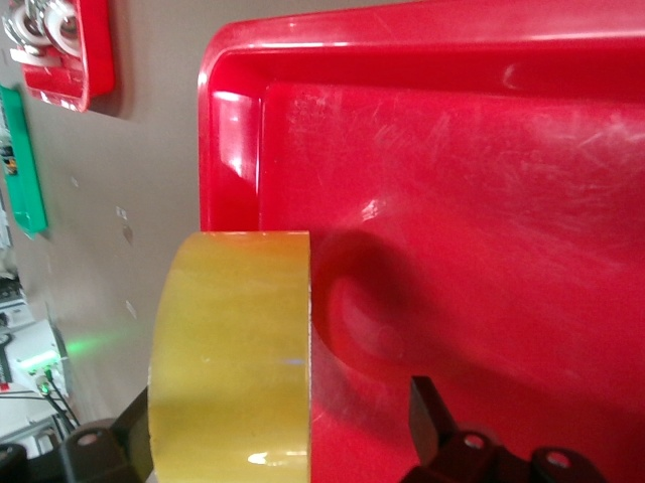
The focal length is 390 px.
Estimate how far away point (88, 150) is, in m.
0.510
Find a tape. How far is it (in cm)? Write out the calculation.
Location: (233, 352)
Edge pixels: (151, 357), (309, 357)
Apparent size = 309 - 151 = 158 px
Actual size ≈ 4.8 cm
Depth = focal length × actual size / apparent size = 390 × 4.8 / 158 = 11.8 cm
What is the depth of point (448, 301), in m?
0.160
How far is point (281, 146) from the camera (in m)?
0.218
